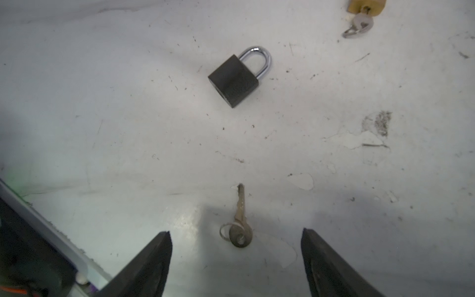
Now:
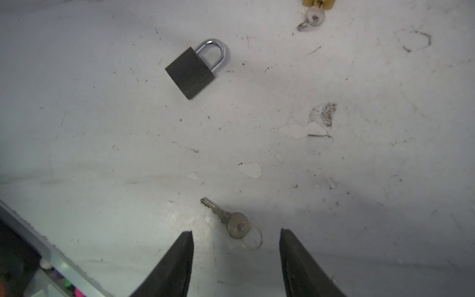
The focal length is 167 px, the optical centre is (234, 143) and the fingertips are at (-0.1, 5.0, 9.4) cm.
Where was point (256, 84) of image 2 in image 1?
[302, 92]
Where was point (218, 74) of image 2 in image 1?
[261, 82]
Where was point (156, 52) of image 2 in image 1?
[195, 60]
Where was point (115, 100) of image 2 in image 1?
[154, 108]
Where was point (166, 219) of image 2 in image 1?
[211, 233]
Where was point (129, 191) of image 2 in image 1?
[171, 202]
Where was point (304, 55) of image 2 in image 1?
[351, 62]
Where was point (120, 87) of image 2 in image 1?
[158, 95]
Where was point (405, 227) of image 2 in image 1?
out of view
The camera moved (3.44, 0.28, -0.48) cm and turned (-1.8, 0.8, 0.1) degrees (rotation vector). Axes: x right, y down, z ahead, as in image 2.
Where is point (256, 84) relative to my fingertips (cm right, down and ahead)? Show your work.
In image 1: (302, 92)
Lens distortion: small
Without the rotation = (302, 92) rotated by (1.8, -0.8, -0.1) degrees = (300, 86)
Parallax in x = 300 - 256 = 44 px
Pixels from centre = 300 - 234 = 66 px
Depth = (focal length * move right - pixels from centre * move ahead) / parallax = (167 * 3.44 - 66 * (-0.48)) / 44 = (574.48 - (-31.68)) / 44 = 606.16 / 44 = 13.8 cm
Right of the camera: about 1.8 cm
Down from the camera: about -4.6 cm
From the fingertips = (right, down, depth) - fingertips = (1.8, -4.6, 13.8) - (-0.1, 5.0, 9.4) = (1.9, -9.6, 4.4) cm
Between the fingers? no
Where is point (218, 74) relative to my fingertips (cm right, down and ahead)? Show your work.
In image 1: (261, 82)
Lens distortion: small
Without the rotation = (261, 82) rotated by (1.8, -0.8, -0.1) degrees = (259, 76)
Parallax in x = 259 - 218 = 41 px
Pixels from centre = 259 - 234 = 25 px
Depth = (focal length * move right - pixels from centre * move ahead) / parallax = (167 * 3.44 - 25 * (-0.48)) / 41 = (574.48 - (-12)) / 41 = 586.48 / 41 = 14.3 cm
Right of the camera: about -1.4 cm
Down from the camera: about -5.5 cm
From the fingertips = (right, down, depth) - fingertips = (-1.4, -5.5, 14.3) - (-0.1, 5.0, 9.4) = (-1.3, -10.5, 4.9) cm
Between the fingers? no
